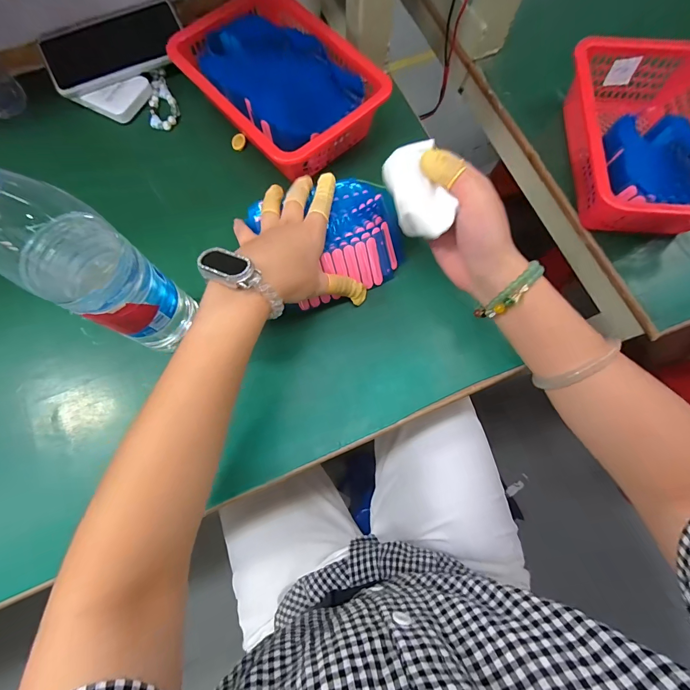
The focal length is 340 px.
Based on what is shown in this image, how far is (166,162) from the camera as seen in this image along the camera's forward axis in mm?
415

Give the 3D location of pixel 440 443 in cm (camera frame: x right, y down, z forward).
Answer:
(12.0, 12.4, 43.2)

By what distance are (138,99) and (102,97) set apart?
41 millimetres

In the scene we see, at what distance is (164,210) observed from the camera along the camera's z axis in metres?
0.386

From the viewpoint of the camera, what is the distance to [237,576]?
483mm

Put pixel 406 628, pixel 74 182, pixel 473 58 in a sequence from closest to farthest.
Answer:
pixel 406 628
pixel 74 182
pixel 473 58

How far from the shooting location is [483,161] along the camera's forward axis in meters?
0.489

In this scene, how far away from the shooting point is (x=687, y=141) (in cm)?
34.4

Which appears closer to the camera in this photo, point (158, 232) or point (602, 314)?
point (158, 232)

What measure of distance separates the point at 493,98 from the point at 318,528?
2.043 feet

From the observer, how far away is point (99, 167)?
1.358 ft

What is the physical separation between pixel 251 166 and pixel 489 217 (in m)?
0.287

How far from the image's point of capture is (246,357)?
0.849 feet

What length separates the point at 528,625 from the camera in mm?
210

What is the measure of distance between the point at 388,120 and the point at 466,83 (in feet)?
0.489

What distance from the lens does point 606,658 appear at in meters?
0.182

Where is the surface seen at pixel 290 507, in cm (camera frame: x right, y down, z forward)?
(-7.9, 23.4, 49.3)

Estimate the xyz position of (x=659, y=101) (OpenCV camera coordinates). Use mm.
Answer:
(374, -290, 408)

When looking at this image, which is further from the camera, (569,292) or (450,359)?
(569,292)

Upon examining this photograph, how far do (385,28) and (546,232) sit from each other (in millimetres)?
306

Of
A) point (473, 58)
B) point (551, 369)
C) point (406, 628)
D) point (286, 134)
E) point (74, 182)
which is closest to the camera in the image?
point (406, 628)

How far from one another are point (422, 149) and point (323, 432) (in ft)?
0.879

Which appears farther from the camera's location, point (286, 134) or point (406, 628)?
point (286, 134)
